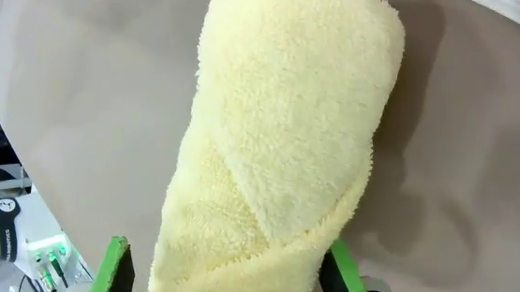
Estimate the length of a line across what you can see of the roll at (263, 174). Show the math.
Actual size ≈ 7.6 cm
Endpoints: (178, 154), (361, 197)
Apparent size = √((361 - 178)² + (197 - 154)²) = 188 px
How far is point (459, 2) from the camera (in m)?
0.119
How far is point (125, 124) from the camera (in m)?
0.258
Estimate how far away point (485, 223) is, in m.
0.118
